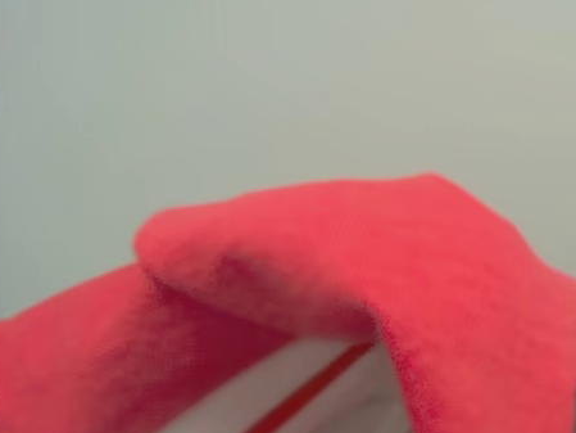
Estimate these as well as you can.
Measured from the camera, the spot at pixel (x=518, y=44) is 0.59 m away.
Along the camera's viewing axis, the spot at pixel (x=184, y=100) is 0.71 m out.
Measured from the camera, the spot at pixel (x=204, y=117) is 0.71 m away.
